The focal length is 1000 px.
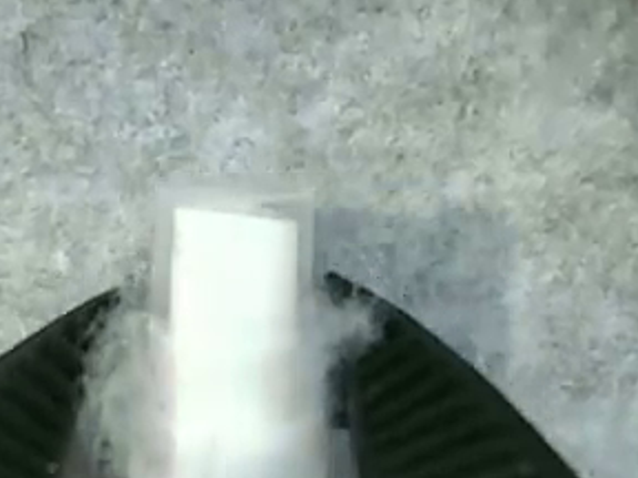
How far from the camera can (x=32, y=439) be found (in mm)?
104

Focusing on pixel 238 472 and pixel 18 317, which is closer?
pixel 238 472

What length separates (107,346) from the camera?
121 millimetres

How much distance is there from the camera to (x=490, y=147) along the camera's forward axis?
143mm

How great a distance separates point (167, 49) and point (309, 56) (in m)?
0.02

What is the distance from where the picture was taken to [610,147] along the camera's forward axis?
0.483 feet

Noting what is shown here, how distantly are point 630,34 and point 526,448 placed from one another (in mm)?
69

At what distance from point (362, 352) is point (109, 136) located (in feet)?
0.14

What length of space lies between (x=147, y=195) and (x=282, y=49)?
27 millimetres

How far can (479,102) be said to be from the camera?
141mm

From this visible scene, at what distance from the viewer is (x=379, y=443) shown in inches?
4.16

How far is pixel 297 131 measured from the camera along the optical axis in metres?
0.14

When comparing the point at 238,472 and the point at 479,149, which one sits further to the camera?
the point at 479,149

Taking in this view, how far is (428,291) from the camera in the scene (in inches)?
5.69

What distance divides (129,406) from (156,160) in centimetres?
3.4

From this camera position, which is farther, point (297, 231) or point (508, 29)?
point (508, 29)

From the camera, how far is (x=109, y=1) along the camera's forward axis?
125 mm

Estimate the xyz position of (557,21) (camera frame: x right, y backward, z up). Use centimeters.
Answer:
(3.3, -14.2, 3.0)

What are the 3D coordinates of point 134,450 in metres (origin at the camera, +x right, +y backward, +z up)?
(-0.021, -0.114, -0.024)

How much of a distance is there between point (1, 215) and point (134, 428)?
35 mm

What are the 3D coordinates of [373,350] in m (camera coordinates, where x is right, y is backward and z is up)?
(0.006, -0.119, -0.013)
